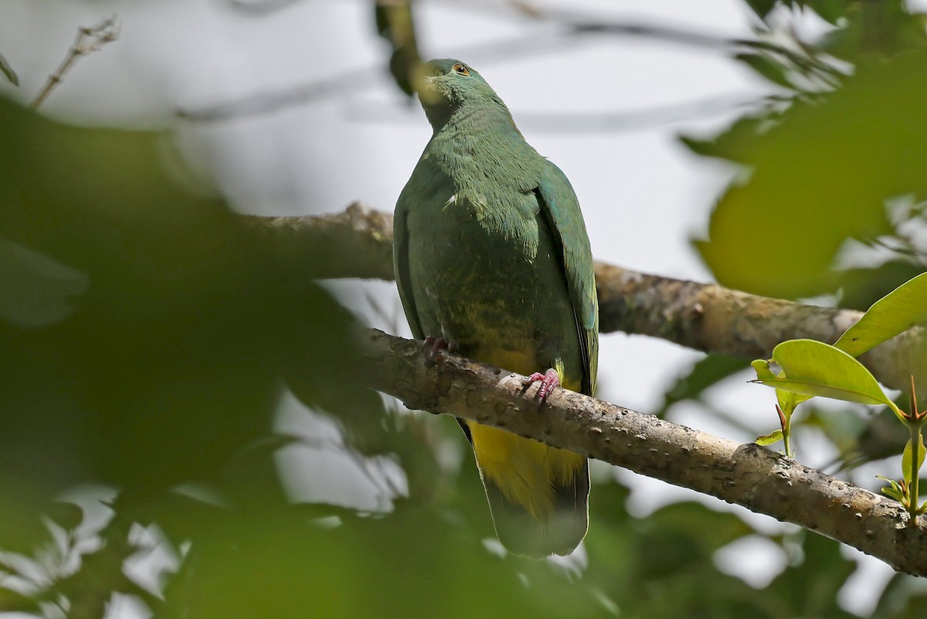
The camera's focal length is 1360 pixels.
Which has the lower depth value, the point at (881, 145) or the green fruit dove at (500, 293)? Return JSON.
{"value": "point at (881, 145)"}

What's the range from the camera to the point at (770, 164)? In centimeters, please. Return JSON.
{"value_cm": 46.0}

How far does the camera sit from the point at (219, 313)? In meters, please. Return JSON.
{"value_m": 0.377}

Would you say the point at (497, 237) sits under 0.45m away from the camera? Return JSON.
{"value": false}

